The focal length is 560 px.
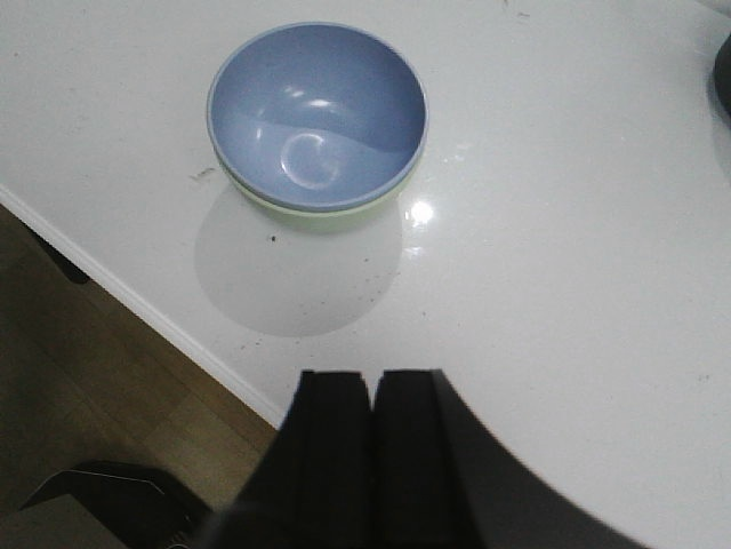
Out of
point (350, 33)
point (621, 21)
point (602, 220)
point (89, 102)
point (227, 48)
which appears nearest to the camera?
point (350, 33)

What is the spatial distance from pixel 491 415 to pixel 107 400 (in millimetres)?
892

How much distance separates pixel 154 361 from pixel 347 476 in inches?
41.93

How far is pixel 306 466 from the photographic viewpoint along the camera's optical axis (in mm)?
85

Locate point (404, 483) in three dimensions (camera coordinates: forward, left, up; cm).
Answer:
(8.4, -0.6, -3.3)

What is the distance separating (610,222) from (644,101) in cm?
12.6

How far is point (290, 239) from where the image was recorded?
384mm

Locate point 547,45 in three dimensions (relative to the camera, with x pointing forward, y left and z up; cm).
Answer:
(48.1, -15.8, 18.3)

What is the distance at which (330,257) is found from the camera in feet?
1.242

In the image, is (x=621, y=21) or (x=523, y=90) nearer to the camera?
(x=523, y=90)

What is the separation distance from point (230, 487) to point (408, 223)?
2.478ft

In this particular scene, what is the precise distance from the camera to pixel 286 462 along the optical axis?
0.086m

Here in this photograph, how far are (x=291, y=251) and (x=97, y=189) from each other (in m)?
0.145

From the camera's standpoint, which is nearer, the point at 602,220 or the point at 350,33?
the point at 350,33

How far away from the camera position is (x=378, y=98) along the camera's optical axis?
386mm

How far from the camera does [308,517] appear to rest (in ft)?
0.248

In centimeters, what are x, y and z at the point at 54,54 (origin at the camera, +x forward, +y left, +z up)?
(45.1, 24.4, 16.4)

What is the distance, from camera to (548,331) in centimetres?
36.1

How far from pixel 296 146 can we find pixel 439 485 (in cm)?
33.7

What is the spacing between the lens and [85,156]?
40.8 cm

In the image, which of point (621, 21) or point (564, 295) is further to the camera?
point (621, 21)

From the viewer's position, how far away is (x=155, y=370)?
1056 mm

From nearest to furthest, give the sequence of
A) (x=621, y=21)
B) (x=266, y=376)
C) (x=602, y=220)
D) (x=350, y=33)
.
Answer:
(x=266, y=376) → (x=350, y=33) → (x=602, y=220) → (x=621, y=21)
